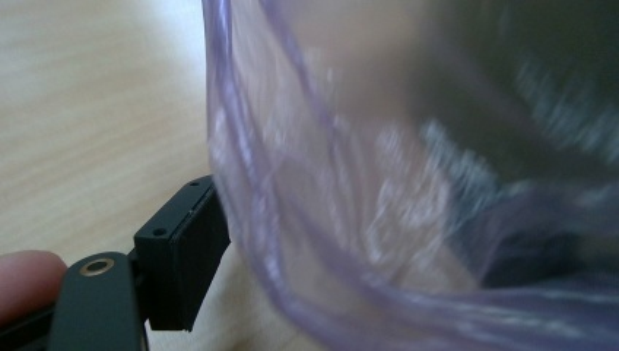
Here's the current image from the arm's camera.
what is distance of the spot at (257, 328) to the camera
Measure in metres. 0.100m.
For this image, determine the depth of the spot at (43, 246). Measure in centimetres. 11.7cm.
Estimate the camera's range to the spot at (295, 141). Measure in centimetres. 13.3cm.
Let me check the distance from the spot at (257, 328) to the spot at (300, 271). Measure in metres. 0.029m.
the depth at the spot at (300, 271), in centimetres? 8.8cm.
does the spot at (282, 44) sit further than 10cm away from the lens Yep.
